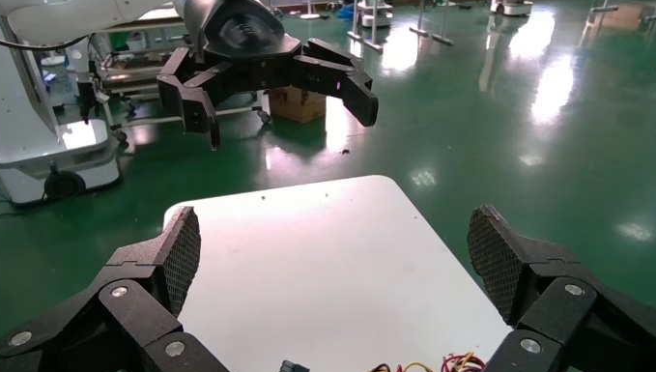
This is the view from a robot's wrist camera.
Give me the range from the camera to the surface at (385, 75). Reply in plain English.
It's 4.08 m away.
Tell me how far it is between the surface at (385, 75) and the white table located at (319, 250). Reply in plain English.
3.47 m
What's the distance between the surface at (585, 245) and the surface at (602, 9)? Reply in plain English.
My estimate is 6.35 m.
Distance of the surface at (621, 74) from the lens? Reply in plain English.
About 4.04 m from the camera.
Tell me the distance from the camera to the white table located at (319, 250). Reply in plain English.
Its depth is about 0.86 m.
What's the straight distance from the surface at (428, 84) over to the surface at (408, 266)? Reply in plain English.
3.28 m or so.
